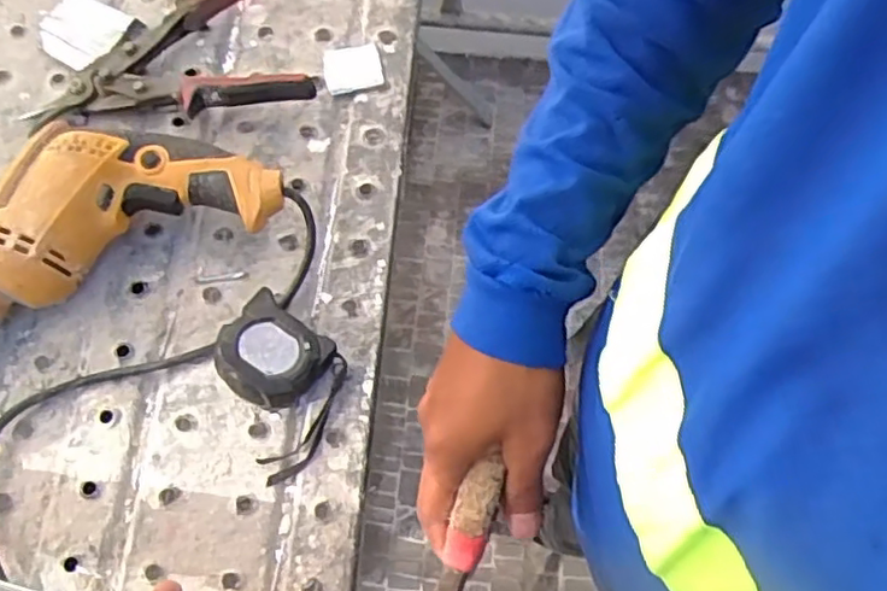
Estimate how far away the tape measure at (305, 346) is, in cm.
50.1
